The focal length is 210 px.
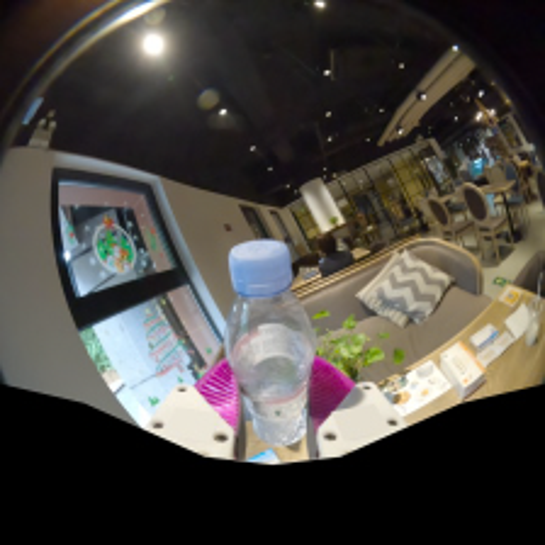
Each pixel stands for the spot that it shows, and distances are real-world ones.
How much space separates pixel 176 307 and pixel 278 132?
310.2 centimetres

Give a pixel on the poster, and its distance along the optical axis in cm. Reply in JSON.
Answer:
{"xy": [113, 244], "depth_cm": 112.0}

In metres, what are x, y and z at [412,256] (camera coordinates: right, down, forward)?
(0.920, -0.097, 1.192)

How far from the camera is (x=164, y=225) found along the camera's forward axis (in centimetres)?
174.0

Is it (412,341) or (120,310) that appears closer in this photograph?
(412,341)

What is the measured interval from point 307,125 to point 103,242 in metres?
3.562

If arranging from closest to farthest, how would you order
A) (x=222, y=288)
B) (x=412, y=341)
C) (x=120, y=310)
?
(x=412, y=341)
(x=120, y=310)
(x=222, y=288)

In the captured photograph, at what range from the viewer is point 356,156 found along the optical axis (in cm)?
518.7

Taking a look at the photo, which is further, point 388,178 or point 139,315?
point 388,178

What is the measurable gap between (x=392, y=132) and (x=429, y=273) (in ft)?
17.291

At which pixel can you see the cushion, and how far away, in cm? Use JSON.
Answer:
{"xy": [409, 288], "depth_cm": 106.1}

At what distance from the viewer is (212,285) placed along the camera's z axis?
6.209 feet

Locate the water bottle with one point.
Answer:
(271, 366)

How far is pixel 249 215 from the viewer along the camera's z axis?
14.313ft

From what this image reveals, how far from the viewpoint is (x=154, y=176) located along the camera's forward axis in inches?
64.47

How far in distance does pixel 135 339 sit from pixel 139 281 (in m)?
0.415

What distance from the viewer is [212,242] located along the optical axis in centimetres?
228.3

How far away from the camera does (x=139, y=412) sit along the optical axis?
762mm

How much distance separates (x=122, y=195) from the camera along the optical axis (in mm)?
1330

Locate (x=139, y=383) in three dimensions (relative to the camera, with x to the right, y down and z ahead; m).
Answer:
(-0.755, 0.631, 0.889)
